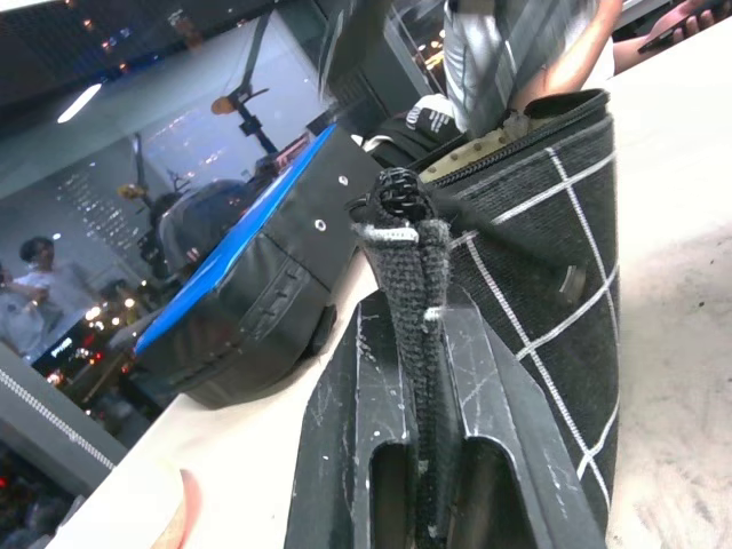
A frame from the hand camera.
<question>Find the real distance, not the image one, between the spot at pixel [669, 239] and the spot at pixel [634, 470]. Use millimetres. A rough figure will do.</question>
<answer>150 millimetres</answer>
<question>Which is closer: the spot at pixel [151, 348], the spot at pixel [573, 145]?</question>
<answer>The spot at pixel [573, 145]</answer>
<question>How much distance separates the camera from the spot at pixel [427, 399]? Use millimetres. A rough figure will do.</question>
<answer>68 millimetres</answer>
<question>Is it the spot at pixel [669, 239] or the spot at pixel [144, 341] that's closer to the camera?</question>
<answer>The spot at pixel [669, 239]</answer>
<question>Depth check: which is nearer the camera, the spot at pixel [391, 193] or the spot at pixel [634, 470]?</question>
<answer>The spot at pixel [391, 193]</answer>
